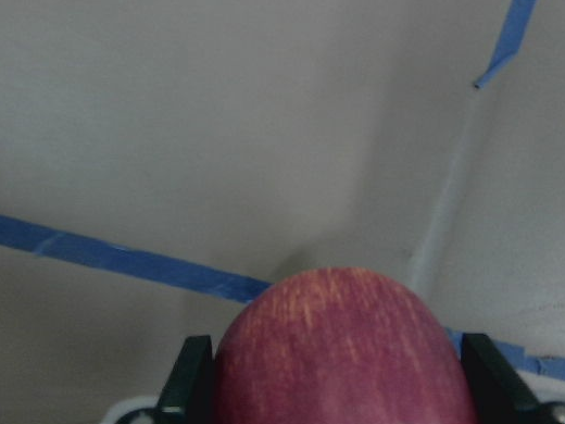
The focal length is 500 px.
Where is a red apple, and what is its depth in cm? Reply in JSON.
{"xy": [337, 350], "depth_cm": 11.8}
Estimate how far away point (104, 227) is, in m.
0.174
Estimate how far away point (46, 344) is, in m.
0.174
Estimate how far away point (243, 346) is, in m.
0.129
